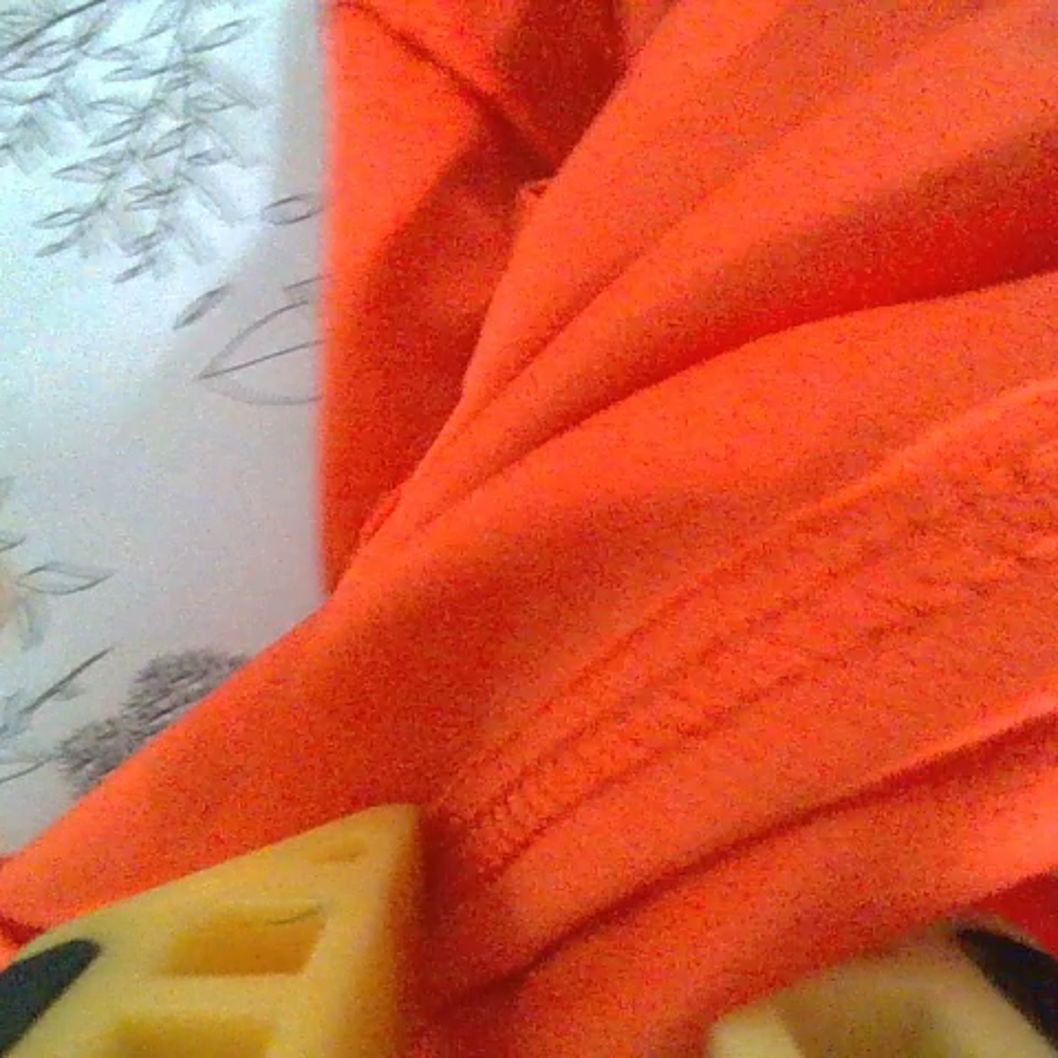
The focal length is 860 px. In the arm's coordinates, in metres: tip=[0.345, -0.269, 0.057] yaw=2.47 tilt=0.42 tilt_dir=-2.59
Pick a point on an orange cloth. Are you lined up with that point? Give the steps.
Orange cloth: pixel (763, 618)
Where the gripper would land: (526, 844)
Error right in the picture ≈ 0.014 m
Error up in the picture ≈ 0.029 m
Picture right, in the arm's axes = (cos(yaw), sin(yaw)) = (cos(2.47), sin(2.47)) = (-0.783, 0.622)
Picture up, in the arm's axes = (-sin(yaw), cos(yaw)) = (-0.622, -0.783)
Move = error right × picture right + error up × picture up = 0.014 × (-0.783, 0.622) + 0.029 × (-0.622, -0.783) = (-0.029, -0.014) m
Goal = tip + move = (0.345, -0.269) + (-0.029, -0.014) = (0.316, -0.283) m
Distance to move = √((-0.029)² + (-0.014)²) = 0.032 m
Lined up (within 0.02 m)? 0.032 ≥ 0.02, so no
